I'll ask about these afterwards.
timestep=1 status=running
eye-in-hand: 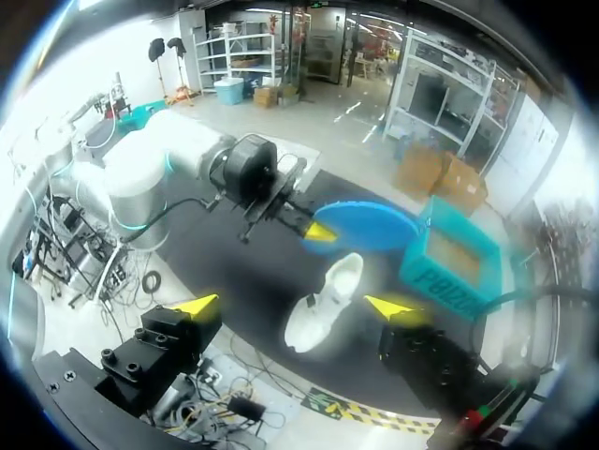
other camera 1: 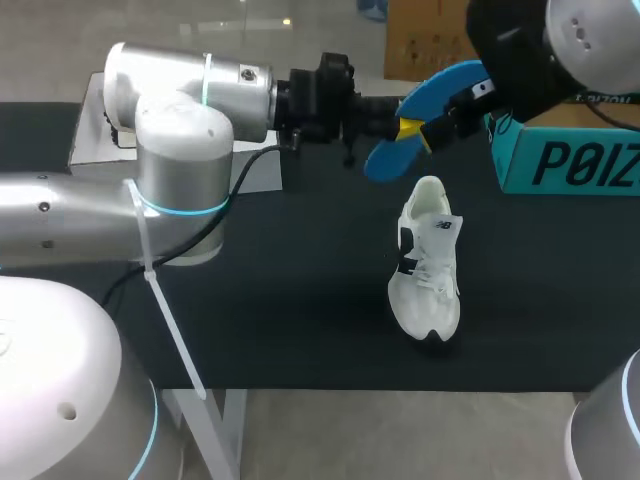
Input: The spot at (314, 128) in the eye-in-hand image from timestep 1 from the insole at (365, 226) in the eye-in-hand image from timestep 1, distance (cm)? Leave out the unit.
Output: 282.0
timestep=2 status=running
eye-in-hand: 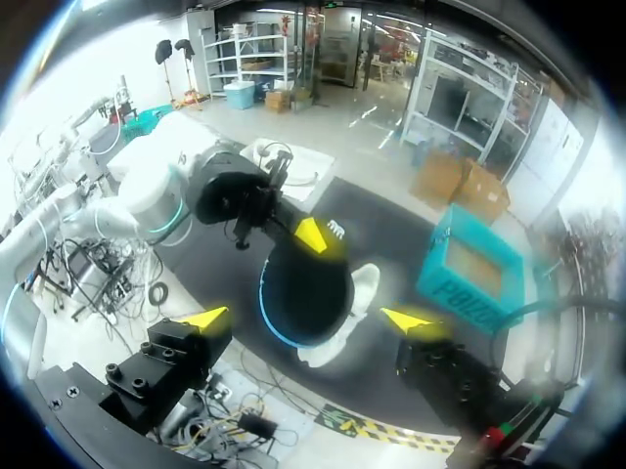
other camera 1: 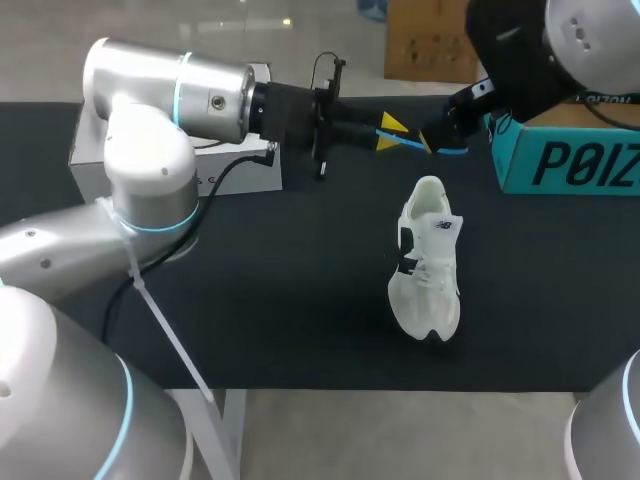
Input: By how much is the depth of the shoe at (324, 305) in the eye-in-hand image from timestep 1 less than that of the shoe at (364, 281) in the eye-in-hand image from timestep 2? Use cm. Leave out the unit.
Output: 10.0
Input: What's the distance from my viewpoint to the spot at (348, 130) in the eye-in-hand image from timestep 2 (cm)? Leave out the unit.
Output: 273.6
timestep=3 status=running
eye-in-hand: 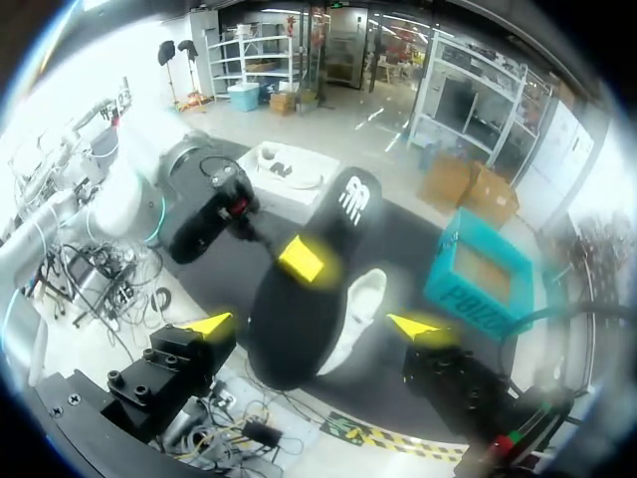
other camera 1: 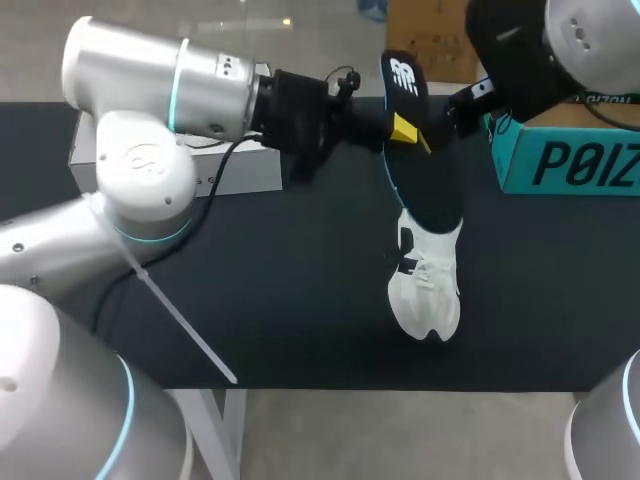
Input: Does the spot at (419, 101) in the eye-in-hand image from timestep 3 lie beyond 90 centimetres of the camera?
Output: yep
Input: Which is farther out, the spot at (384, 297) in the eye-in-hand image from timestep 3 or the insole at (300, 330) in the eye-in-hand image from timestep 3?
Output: spot at (384, 297) in the eye-in-hand image from timestep 3
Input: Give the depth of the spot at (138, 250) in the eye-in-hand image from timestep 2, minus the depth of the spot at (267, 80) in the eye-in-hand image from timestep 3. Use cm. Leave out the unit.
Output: -154.4
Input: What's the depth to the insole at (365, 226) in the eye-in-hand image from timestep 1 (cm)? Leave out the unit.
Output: 18.7
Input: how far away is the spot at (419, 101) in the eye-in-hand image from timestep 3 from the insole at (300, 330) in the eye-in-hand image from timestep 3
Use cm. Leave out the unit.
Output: 315.7
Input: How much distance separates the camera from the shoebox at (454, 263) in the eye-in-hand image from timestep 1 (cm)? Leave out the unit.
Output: 57.1
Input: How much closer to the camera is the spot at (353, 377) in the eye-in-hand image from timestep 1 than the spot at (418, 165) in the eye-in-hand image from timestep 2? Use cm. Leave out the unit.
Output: 173.3
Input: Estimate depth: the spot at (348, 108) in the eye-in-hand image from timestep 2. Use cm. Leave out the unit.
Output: 328.3
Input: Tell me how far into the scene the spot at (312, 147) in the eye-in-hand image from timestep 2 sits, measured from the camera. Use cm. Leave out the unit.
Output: 239.5
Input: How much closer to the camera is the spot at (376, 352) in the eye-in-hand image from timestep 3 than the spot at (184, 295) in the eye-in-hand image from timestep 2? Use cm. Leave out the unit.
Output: 78.9
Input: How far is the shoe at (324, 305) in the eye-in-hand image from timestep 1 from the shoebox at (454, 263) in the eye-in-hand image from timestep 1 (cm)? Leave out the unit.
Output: 58.6
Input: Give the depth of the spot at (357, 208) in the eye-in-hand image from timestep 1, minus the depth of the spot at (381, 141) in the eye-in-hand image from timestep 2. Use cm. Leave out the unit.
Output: -243.8
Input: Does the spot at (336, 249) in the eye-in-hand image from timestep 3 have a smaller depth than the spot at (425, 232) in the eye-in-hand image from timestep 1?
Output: yep
